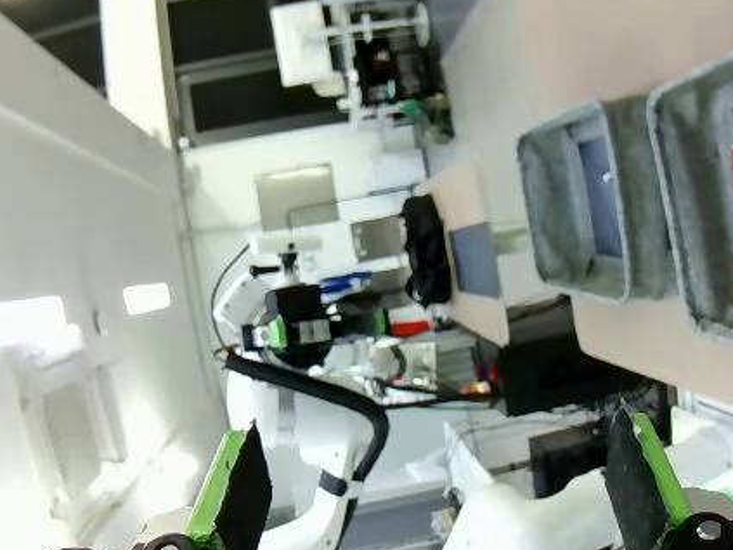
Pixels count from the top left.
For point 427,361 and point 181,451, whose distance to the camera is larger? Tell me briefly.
Between point 427,361 and point 181,451, the object deeper in the scene is point 181,451.
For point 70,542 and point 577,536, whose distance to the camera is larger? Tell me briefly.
Between point 70,542 and point 577,536, the object deeper in the scene is point 70,542.
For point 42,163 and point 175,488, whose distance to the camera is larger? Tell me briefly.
Between point 42,163 and point 175,488, the object deeper in the scene is point 175,488.
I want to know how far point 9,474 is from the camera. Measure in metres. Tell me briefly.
In this image, the depth of point 9,474 is roughly 2.13 m.
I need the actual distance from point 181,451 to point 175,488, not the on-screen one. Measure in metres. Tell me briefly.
The 3D distance between point 181,451 and point 175,488 comes to 0.38 m.
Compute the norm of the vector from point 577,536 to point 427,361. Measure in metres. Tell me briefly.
Point 577,536 and point 427,361 sit about 1.51 m from each other.
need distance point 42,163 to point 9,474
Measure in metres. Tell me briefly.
A string stretched from point 42,163 to point 9,474 would measure 1.66 m.
